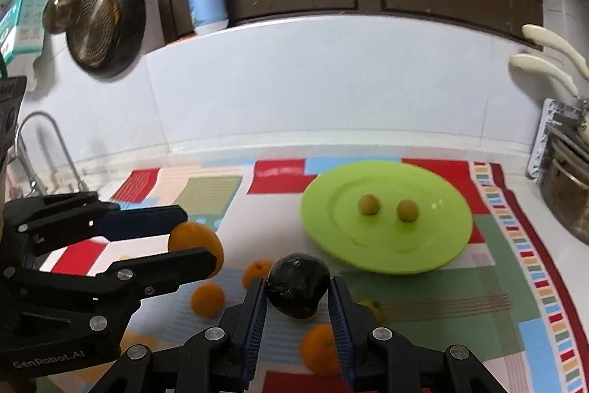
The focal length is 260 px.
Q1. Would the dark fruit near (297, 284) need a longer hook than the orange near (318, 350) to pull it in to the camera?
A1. no

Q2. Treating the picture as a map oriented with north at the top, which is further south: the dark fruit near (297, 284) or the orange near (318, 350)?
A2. the orange

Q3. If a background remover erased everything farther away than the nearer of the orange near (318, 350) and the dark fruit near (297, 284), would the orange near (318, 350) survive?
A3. no

